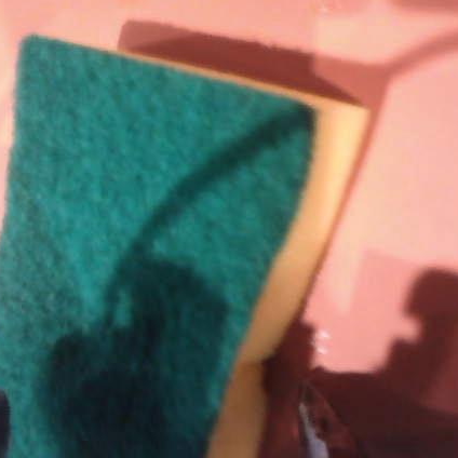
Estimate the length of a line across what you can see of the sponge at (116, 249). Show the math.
Real size ≈ 7.1 cm
Edges: (1, 233), (311, 278)
Size in pixels = √((311 − 1)² + (278 − 233)²) = 313 px
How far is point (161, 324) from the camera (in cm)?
9.3
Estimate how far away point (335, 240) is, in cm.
10.1
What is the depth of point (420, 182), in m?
0.092
